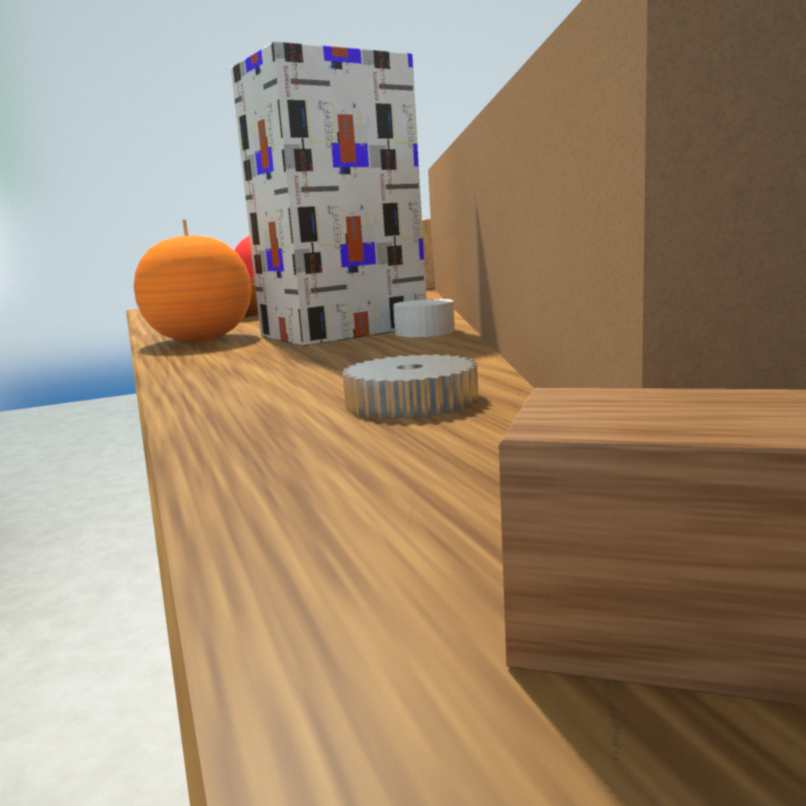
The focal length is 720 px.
<question>At what distance from the camera does the box at (330, 189) appear?
A) 66.3 cm
B) 42.4 cm</question>
<answer>B</answer>
<question>At what distance from the camera does the gear at (410, 386) appear?
A) 106.9 cm
B) 51.7 cm
C) 25.0 cm
D) 220.7 cm</question>
<answer>C</answer>
<question>At what distance from the camera does the cap at (424, 317) appear?
A) 79.8 cm
B) 43.4 cm</question>
<answer>B</answer>
<question>At what distance from the camera does pixel (501, 682) appear?
A) 6.4 cm
B) 10.5 cm</question>
<answer>B</answer>
